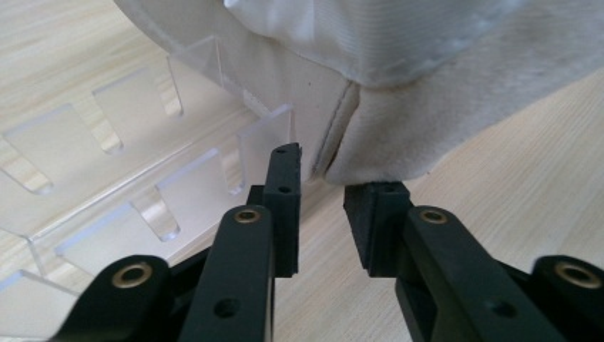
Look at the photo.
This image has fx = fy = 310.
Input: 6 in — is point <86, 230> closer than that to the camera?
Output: Yes
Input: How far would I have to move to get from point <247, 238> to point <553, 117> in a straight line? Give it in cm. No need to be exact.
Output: 27 cm
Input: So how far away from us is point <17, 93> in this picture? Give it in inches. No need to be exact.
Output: 9 in
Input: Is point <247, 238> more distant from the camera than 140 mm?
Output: No
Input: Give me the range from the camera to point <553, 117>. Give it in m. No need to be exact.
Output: 0.24 m
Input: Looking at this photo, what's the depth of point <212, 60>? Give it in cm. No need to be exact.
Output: 18 cm
